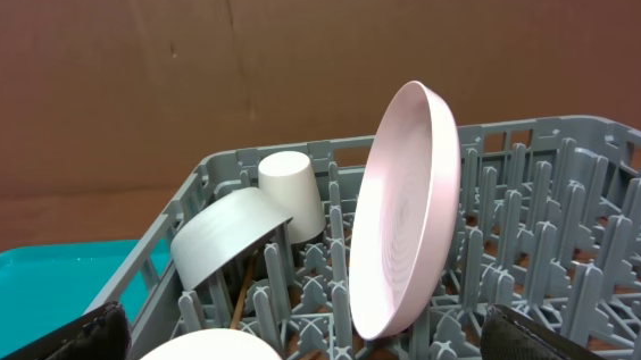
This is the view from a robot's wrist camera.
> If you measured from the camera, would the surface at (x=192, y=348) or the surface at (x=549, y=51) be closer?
the surface at (x=192, y=348)
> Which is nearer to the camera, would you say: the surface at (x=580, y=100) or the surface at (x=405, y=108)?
the surface at (x=405, y=108)
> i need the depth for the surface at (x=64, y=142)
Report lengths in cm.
63.6 centimetres
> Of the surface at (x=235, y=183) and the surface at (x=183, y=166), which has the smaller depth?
the surface at (x=235, y=183)
